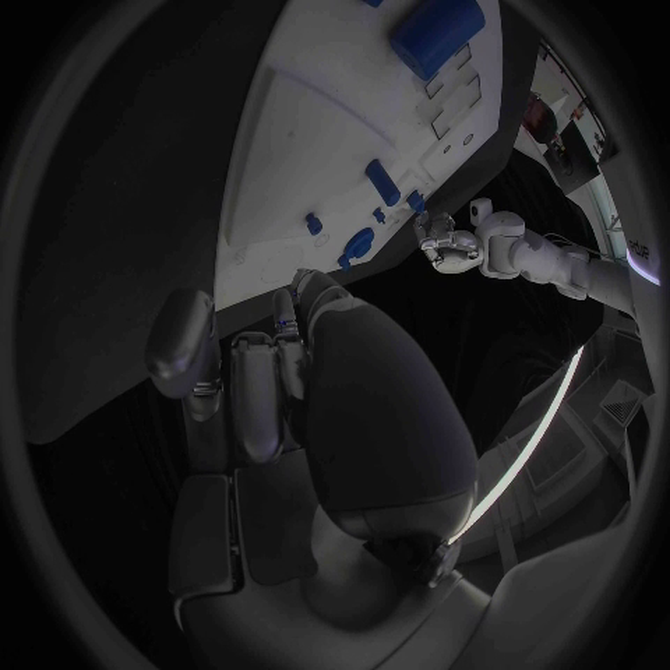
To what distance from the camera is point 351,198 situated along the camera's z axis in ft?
0.577

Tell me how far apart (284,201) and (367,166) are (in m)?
0.083

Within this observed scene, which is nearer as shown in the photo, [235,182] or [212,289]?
[235,182]

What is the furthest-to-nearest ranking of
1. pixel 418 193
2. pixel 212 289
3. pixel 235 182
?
pixel 418 193, pixel 212 289, pixel 235 182

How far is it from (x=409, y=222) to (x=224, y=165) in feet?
1.401

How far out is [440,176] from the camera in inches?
9.82

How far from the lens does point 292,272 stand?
0.883 ft

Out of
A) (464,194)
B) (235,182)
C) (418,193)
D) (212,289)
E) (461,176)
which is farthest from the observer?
(464,194)

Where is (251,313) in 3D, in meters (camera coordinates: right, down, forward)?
(-0.137, -0.029, 0.306)

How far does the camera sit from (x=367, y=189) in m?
0.175

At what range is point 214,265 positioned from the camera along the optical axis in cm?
16.0

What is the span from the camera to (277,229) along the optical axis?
0.150m

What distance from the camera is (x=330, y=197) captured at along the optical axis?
156mm

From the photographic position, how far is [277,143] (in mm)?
85

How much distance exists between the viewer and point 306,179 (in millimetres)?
123

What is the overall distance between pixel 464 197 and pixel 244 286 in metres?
0.678

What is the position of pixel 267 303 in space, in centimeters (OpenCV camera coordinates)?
(-11.2, -4.3, 31.5)

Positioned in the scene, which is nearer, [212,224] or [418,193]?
[212,224]

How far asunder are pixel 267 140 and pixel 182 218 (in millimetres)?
77

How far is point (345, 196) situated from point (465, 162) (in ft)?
1.050

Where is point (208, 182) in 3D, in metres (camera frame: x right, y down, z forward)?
(-0.083, -0.083, 0.094)

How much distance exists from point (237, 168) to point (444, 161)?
289 mm

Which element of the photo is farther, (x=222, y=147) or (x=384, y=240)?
(x=384, y=240)
